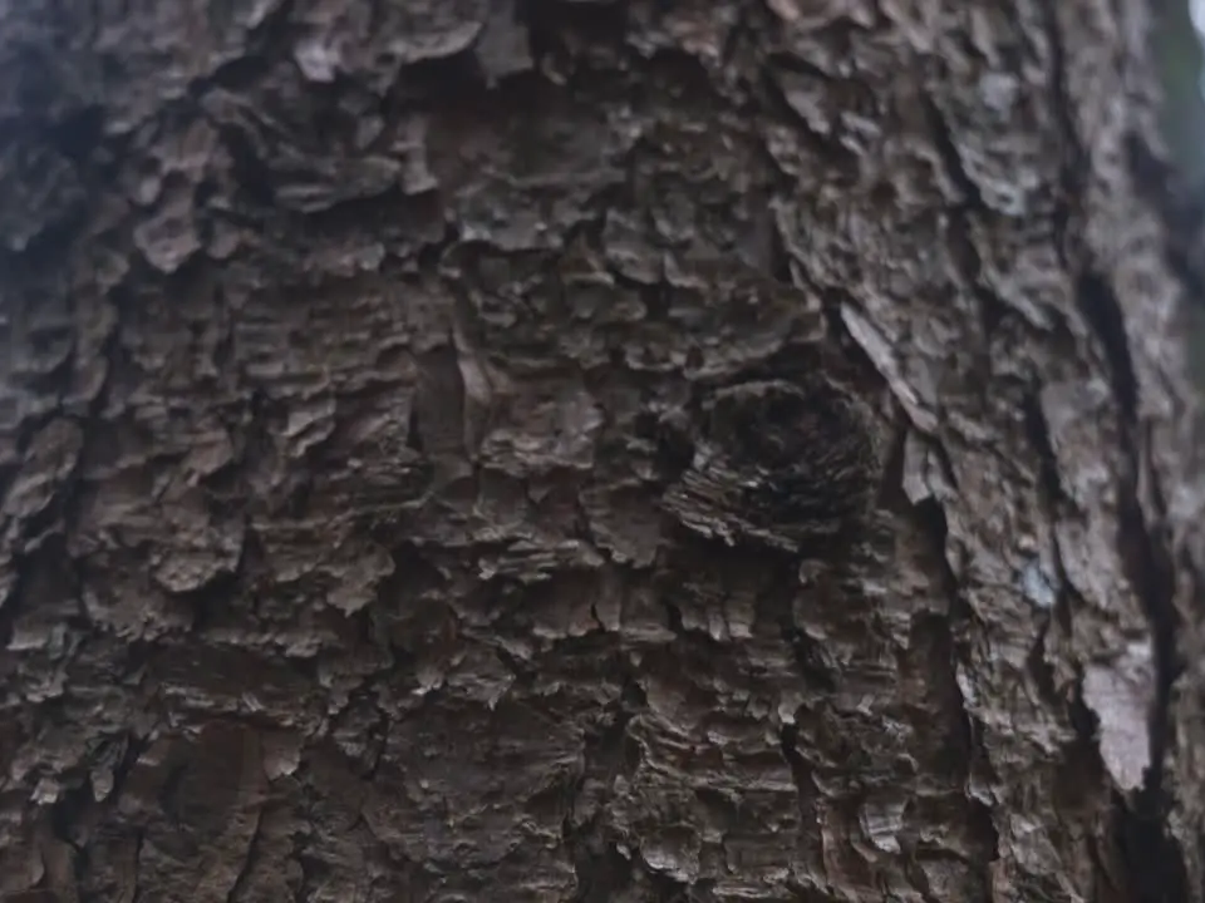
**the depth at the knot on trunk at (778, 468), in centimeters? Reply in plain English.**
The knot on trunk at (778, 468) appears at a camera distance of 42.4 centimeters.

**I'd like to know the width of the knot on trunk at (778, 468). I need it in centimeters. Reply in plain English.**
The knot on trunk at (778, 468) is approximately 5.0 centimeters in width.

